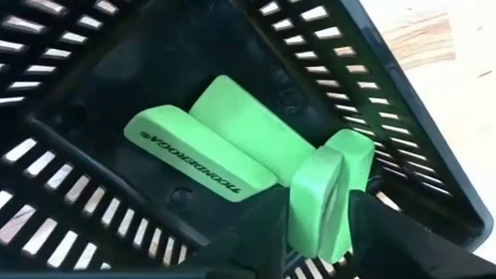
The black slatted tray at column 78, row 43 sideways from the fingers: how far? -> Left: 76 mm
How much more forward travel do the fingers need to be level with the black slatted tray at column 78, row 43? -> ~9 mm
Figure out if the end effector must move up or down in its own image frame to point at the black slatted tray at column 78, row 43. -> Up
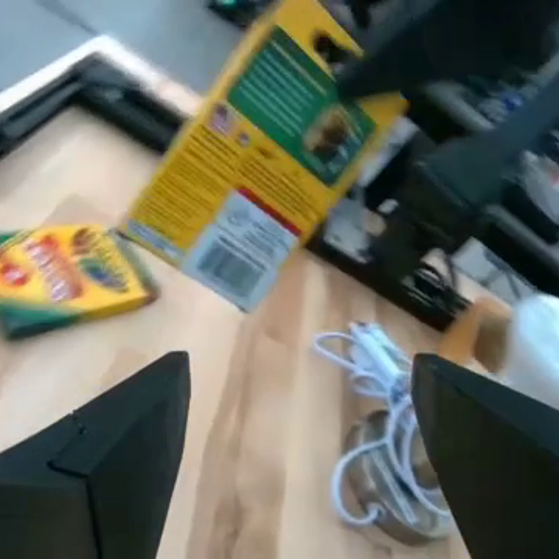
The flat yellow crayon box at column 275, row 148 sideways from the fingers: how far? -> Left: 3 mm
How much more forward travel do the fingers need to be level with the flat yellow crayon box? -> ~112 mm
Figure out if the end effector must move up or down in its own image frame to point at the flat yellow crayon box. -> Up
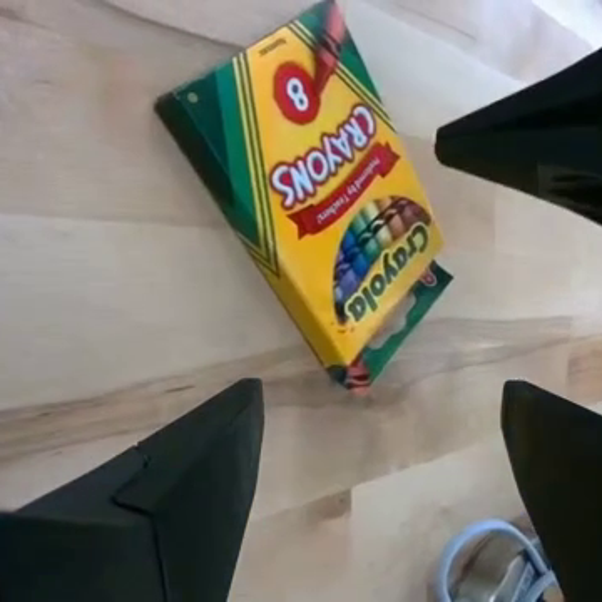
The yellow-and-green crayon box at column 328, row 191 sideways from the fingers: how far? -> Left: 12 mm
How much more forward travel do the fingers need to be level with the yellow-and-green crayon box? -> ~75 mm
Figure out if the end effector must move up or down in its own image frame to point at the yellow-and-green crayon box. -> Up
